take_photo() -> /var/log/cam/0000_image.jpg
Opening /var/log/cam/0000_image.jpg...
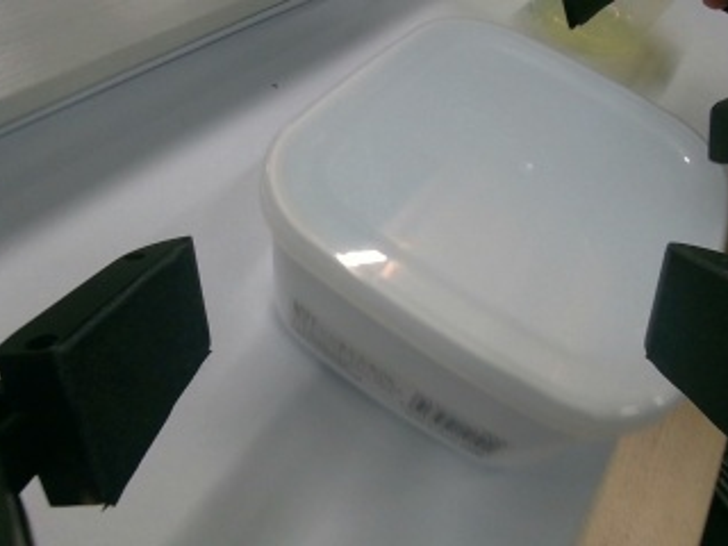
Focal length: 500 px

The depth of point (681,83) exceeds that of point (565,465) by 0.156 metres.
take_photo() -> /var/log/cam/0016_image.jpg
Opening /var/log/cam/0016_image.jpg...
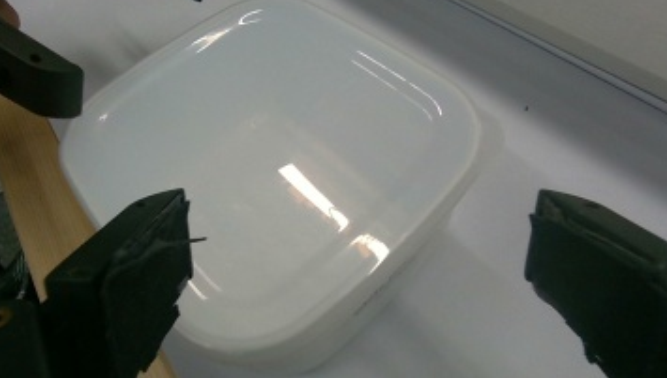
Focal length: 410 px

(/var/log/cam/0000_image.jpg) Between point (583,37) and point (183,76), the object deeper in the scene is point (583,37).
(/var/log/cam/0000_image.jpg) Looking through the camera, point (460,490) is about 0.146 metres away.
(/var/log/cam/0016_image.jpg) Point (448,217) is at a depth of 0.175 metres.
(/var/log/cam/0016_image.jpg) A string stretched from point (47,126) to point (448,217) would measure 0.257 metres.
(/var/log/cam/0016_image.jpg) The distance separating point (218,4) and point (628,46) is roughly 0.245 metres.
